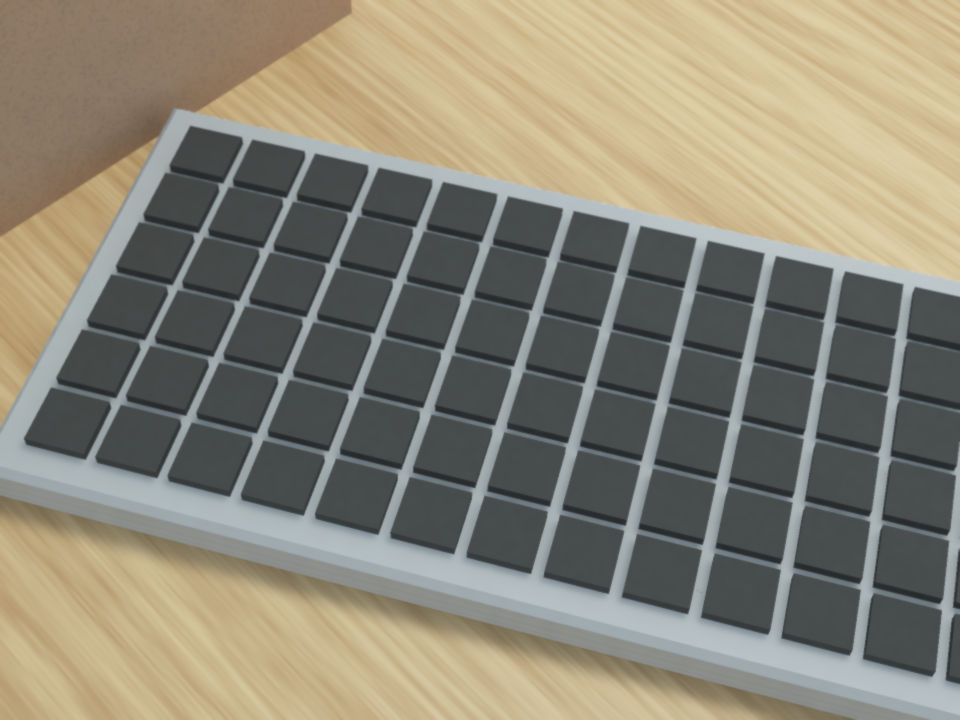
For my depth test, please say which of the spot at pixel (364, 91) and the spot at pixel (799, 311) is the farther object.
spot at pixel (364, 91)
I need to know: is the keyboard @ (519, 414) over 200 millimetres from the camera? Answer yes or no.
Yes
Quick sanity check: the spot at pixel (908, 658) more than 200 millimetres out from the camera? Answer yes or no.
Yes
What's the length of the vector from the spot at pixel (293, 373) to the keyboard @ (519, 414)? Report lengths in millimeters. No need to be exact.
59
